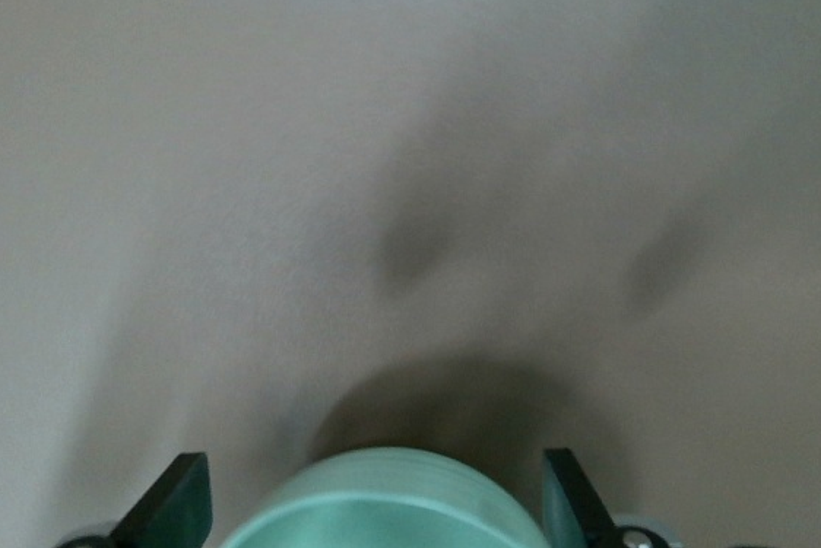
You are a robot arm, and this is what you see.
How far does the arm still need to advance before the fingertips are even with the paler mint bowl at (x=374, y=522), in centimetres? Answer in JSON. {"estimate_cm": 3.4}
